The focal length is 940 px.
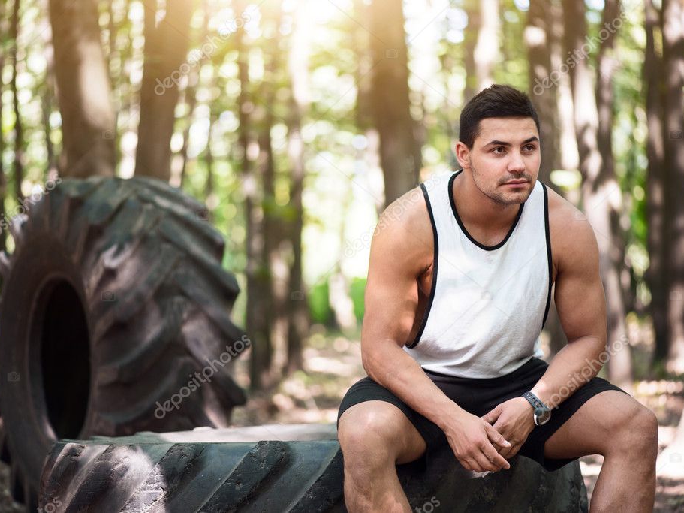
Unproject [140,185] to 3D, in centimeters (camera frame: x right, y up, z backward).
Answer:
(-109, 38, -511)

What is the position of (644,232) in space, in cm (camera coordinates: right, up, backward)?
(791, 63, -2440)

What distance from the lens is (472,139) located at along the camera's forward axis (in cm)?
358

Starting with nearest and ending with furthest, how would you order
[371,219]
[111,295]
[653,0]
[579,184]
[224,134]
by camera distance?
[111,295], [579,184], [653,0], [224,134], [371,219]

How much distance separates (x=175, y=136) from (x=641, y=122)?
11.5 meters

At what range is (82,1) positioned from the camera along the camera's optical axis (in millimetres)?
7252

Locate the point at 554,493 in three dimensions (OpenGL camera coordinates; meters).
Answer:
(0.81, -0.90, -3.55)

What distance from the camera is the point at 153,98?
795cm

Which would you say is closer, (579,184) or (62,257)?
(62,257)

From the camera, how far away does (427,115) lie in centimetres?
2292

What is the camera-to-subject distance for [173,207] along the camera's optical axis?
16.5ft

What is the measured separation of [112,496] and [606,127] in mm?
10180

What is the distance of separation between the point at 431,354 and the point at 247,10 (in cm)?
1101

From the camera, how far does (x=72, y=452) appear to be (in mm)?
3497

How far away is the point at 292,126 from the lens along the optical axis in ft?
47.8

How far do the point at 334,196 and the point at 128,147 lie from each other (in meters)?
21.4

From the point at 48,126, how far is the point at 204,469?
38.1ft

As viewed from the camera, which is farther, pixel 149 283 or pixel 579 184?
pixel 579 184

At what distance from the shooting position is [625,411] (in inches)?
127

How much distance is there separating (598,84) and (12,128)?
27.7ft

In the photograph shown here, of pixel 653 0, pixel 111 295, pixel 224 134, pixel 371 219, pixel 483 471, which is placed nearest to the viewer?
pixel 483 471

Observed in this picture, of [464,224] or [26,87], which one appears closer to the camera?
[464,224]

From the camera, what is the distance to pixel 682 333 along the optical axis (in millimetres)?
12453
